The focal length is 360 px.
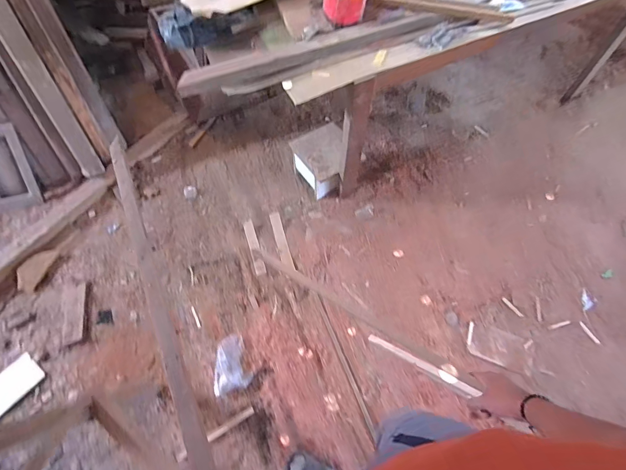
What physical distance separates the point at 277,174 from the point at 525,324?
134.5 centimetres

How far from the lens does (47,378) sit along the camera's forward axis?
141.7cm

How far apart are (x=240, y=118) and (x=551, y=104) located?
1740 millimetres

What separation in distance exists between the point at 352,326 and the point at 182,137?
1.402m

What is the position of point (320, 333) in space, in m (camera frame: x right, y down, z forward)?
(0.032, 0.417, 1.519)

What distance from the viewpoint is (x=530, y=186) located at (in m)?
1.838

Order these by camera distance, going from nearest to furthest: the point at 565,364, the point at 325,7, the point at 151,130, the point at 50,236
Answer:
the point at 325,7 < the point at 565,364 < the point at 50,236 < the point at 151,130

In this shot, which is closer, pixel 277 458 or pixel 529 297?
pixel 277 458

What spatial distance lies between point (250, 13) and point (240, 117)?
78.0 cm

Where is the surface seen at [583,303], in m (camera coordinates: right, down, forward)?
(1.163, 0.297, 1.543)

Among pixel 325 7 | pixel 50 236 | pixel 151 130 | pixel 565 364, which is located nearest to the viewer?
pixel 325 7

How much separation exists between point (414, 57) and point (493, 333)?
3.738 feet

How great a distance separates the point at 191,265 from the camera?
167.4 cm

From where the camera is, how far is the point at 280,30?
4.379 feet

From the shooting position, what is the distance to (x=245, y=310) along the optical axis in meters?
1.571

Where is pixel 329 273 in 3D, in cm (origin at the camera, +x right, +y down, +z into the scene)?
(7.6, 17.8, 164.4)

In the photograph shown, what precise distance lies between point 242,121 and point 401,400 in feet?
5.342

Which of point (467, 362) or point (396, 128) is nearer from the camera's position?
point (467, 362)

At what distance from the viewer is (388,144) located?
6.410 ft

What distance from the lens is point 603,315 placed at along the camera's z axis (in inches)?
59.31

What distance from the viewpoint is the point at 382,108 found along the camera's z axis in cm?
212.2

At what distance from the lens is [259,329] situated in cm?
153.2

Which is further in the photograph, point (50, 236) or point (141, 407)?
point (50, 236)
